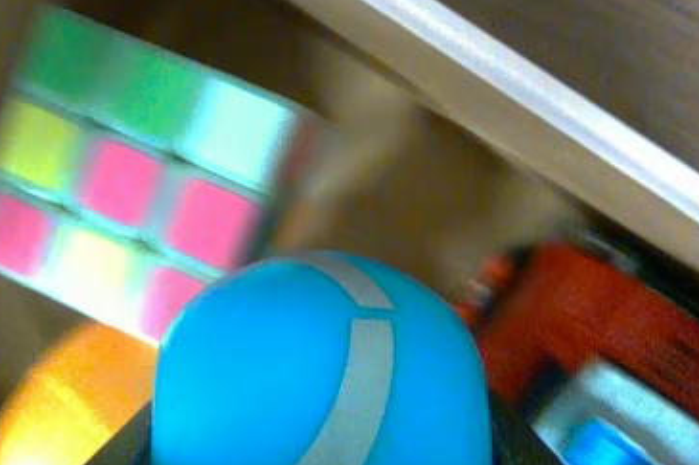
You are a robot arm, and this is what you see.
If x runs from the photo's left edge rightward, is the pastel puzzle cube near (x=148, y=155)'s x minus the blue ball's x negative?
Yes.
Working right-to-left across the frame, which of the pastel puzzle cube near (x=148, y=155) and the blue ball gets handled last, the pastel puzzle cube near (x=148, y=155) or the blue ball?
The pastel puzzle cube.
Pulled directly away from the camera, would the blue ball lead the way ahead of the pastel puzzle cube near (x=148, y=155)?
No.
